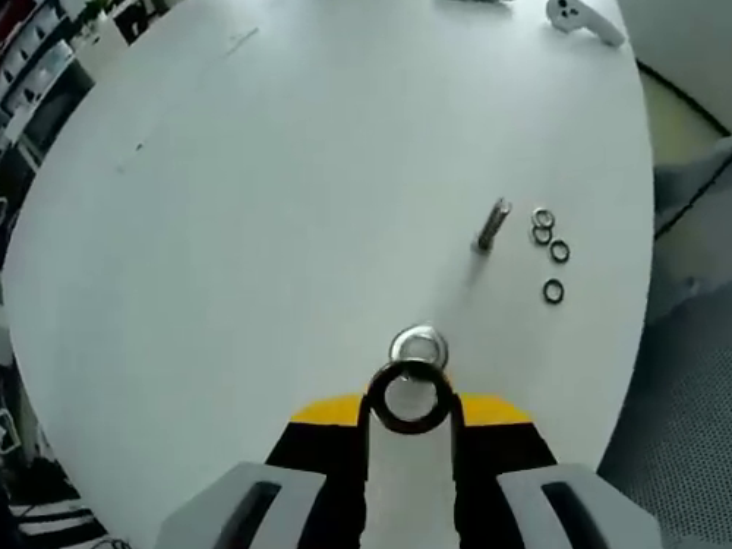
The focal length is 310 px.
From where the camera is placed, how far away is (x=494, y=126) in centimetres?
24.1

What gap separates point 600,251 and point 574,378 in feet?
0.345

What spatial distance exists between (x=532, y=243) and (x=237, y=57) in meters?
0.441

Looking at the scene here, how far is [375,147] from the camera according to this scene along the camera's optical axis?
0.250 m

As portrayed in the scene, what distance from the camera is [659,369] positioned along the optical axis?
0.160 meters

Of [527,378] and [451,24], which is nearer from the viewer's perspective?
[527,378]

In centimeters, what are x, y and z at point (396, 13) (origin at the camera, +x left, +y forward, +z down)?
(-2.8, 31.9, -36.2)

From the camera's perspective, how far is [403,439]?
0.187 meters

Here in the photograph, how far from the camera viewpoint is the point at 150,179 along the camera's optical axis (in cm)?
29.0

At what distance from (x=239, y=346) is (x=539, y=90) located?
1.236 ft

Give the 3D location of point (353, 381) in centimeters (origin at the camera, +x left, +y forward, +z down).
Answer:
(1.0, 20.2, 7.2)

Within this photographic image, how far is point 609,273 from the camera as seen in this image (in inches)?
7.54

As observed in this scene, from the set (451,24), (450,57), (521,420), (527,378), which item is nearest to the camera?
(521,420)

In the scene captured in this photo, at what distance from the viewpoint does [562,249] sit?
203mm

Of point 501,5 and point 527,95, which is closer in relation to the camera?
point 527,95

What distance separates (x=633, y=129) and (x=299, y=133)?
36.6cm

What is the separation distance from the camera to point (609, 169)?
0.703ft

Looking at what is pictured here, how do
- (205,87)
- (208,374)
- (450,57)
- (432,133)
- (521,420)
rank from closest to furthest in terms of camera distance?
(521,420) < (208,374) < (432,133) < (450,57) < (205,87)

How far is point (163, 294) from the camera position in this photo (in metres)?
0.244

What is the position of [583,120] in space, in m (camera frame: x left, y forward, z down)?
(-0.220, 0.232, -0.158)

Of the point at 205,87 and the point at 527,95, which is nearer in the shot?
the point at 527,95

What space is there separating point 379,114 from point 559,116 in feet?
0.601

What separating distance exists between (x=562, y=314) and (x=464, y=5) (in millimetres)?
450
